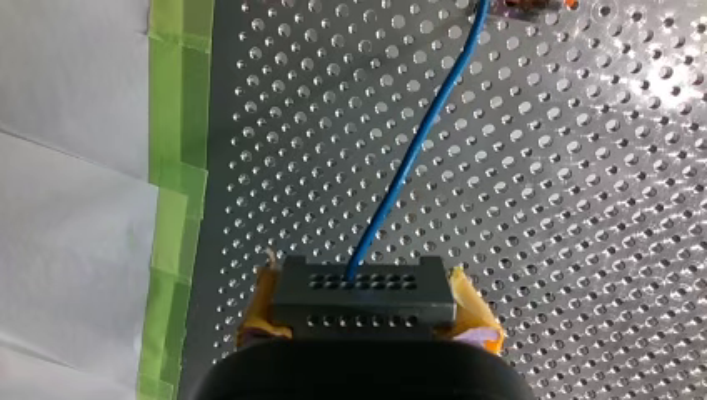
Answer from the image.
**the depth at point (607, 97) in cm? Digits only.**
34.3

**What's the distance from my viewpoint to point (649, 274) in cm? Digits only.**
38.2

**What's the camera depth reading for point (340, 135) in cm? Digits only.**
38.5

